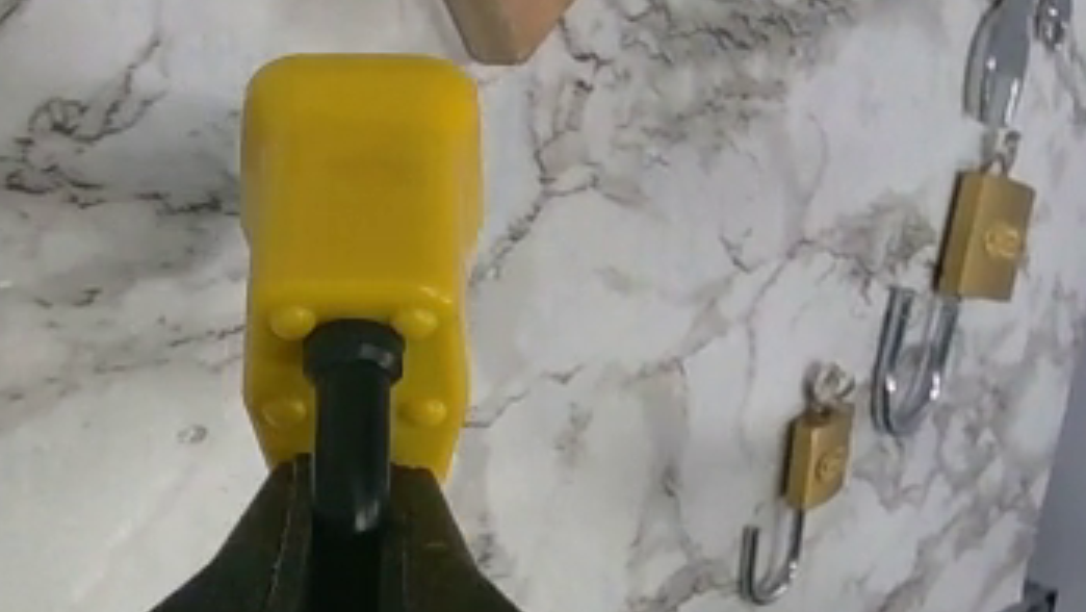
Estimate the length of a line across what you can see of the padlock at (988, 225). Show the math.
Real size ≈ 7.1 cm
Edges: (973, 295), (1008, 133)
Size in the image = √((1008 − 973)² + (295 − 133)²) = 166 px
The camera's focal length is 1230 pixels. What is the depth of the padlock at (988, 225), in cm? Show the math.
Depth = focal length × real size / size in the image = 1230 × 7.1 / 166 = 52.6 cm
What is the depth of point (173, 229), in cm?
20.8
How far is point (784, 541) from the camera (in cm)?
44.5
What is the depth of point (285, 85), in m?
0.140
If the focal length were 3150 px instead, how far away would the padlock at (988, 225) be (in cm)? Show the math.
Depth = focal length × real size / size in the image = 3150 × 7.1 / 166 = 134.7 cm
